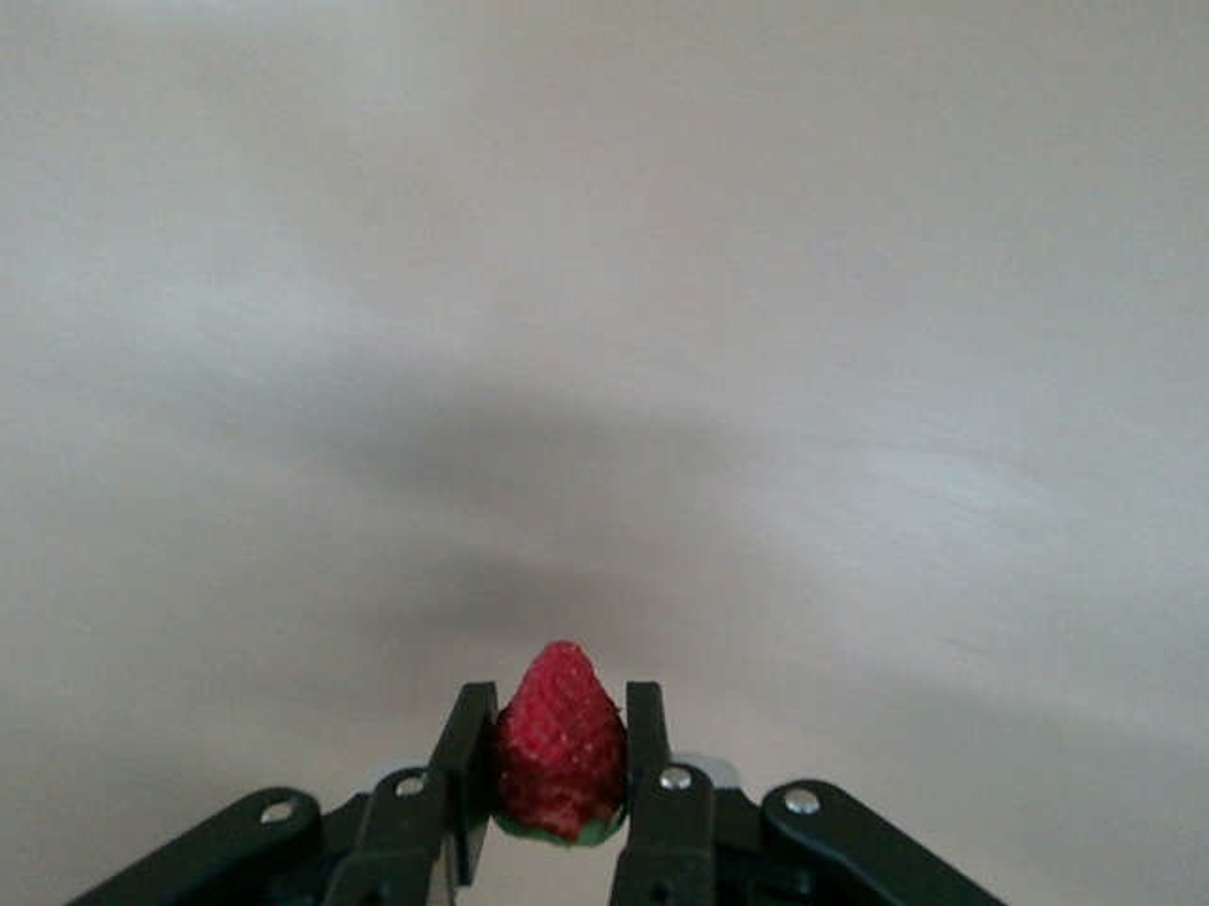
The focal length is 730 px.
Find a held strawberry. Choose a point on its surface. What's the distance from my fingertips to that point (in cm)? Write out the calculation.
Where the fingertips would meet: pixel (561, 721), depth ≈ 16.4 cm
Held strawberry: pixel (558, 740), depth ≈ 13.9 cm
Ahead = object depth - fingertip depth = 13.9 - 16.4 = -2.5 cm
Right of the fingertips ≈ 0.1 cm
Down from the fingertips ≈ -0.5 cm
Straight-line distance = √(ahead² + right² + down²) = √((-2.5)² + 0.1² + (-0.5)²) = 2.6 cm
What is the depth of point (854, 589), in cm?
26.6
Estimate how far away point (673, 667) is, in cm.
27.5
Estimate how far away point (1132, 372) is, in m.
0.251
